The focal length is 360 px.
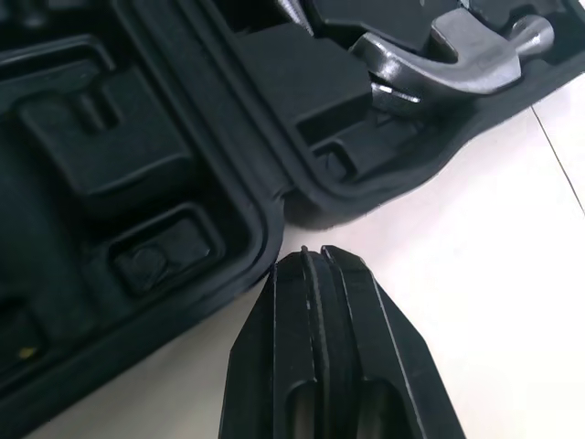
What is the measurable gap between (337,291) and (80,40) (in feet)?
0.313

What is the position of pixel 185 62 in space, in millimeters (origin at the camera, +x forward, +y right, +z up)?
(95, -28, 41)

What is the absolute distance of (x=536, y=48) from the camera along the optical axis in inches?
6.16

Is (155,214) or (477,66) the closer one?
(155,214)

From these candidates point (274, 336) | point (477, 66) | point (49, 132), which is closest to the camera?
point (274, 336)

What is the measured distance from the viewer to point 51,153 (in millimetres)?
83

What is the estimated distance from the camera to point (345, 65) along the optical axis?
11.6cm

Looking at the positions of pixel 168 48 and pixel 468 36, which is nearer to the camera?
pixel 168 48

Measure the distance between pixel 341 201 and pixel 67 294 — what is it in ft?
0.229

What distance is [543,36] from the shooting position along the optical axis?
0.157m

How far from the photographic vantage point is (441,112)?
0.133m

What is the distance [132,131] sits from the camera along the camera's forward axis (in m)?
0.089

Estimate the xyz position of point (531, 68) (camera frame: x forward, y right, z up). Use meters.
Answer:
(0.149, 0.100, 0.063)

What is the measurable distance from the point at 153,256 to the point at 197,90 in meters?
0.044

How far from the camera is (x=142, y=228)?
0.299 feet

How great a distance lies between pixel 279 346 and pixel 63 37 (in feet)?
0.329

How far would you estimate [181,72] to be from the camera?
94 millimetres

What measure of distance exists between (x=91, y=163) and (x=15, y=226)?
23 mm

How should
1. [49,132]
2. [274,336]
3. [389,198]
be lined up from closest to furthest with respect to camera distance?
1. [274,336]
2. [49,132]
3. [389,198]

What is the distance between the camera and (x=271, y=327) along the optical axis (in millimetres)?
66

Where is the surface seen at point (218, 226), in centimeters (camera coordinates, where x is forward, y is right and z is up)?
(9.3, -1.9, -0.2)

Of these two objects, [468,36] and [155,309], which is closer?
[155,309]
